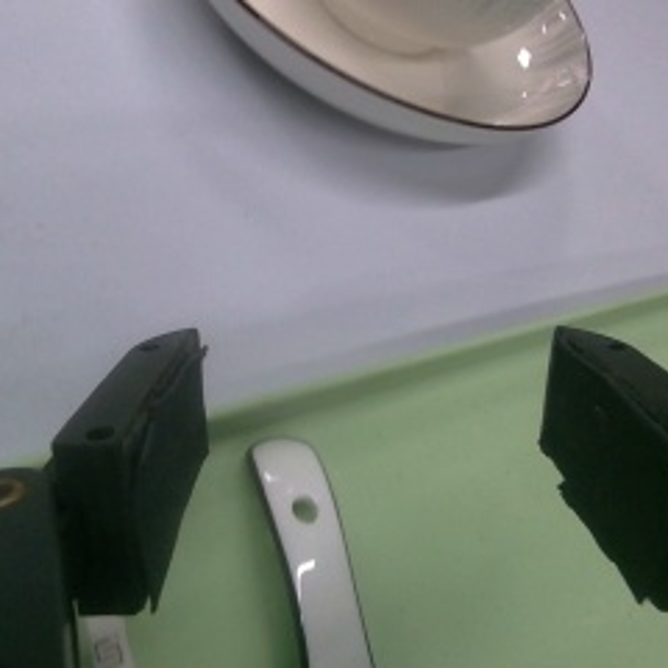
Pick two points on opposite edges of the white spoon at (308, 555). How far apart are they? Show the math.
Actual size: about 1.4 cm
Edge pixels: (284, 562), (346, 546)
Apparent size = sqrt((346 - 284)^2 + (562 - 546)^2) = 64 px
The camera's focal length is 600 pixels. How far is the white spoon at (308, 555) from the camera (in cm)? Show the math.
Distance from the camera = focal length * actual size / apparent size = 600 * 1.4 / 64 = 13.1 cm
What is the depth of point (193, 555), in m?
0.128
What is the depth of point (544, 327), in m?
0.188
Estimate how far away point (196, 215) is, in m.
0.176
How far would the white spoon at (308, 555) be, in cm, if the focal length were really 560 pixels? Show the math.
Distance from the camera = focal length * actual size / apparent size = 560 * 1.4 / 64 = 12.2 cm
